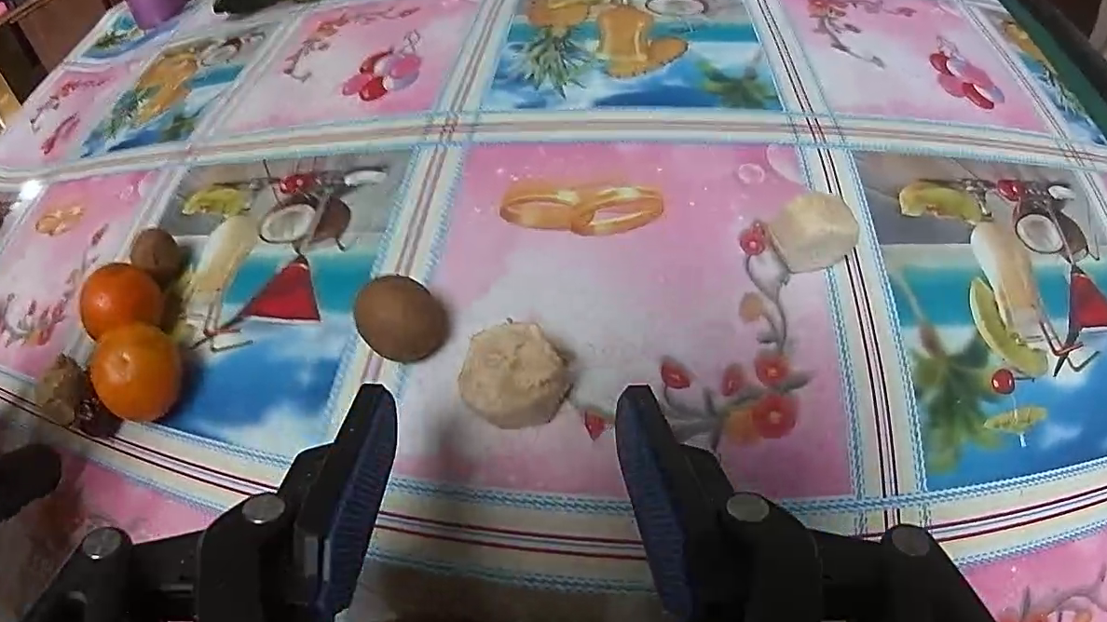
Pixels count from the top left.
The width of the pale round chunk at pixel (514, 377) is 28 millimetres.
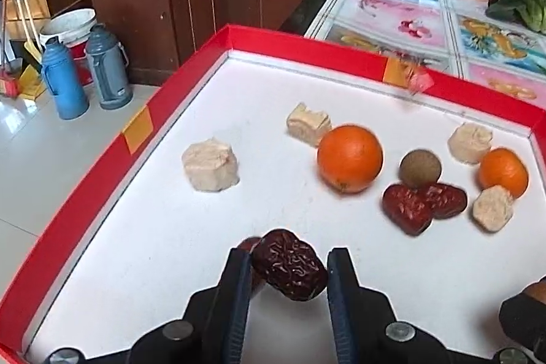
The width of the large orange at pixel (349, 153) is 33 millimetres.
